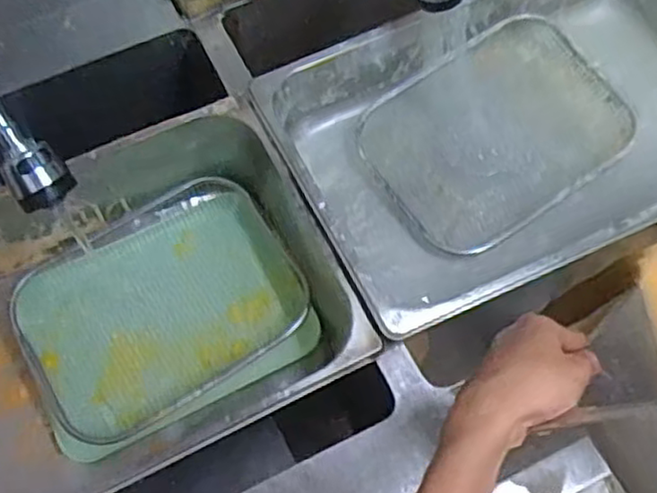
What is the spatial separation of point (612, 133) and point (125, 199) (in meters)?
0.577

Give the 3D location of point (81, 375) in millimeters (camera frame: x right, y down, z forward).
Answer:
(-269, 140, 758)

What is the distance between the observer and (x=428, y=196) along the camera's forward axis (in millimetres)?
816

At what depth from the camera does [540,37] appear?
0.914m

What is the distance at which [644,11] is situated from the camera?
0.920 metres

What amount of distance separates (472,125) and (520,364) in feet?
1.536

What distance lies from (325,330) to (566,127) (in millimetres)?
377

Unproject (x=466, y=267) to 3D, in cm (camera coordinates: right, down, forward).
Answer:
(15.2, 2.3, 79.6)

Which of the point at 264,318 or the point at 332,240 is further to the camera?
the point at 264,318

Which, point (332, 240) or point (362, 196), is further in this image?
point (362, 196)

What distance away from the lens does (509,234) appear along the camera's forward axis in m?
0.807

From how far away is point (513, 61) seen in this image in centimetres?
91.1

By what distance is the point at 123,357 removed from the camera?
78.2 cm

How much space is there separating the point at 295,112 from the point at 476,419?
19.98 inches

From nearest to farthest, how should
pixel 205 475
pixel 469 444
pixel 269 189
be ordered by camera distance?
pixel 469 444, pixel 269 189, pixel 205 475

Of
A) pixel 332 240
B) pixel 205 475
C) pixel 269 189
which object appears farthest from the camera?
pixel 205 475

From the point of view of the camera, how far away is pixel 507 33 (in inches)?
36.31

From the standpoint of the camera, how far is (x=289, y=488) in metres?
0.619

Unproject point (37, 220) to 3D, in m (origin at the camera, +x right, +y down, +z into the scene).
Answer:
(-0.328, -0.029, 0.781)

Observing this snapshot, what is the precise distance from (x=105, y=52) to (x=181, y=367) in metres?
0.399

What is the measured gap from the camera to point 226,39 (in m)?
0.825

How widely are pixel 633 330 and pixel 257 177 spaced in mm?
415

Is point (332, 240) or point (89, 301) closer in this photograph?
point (332, 240)
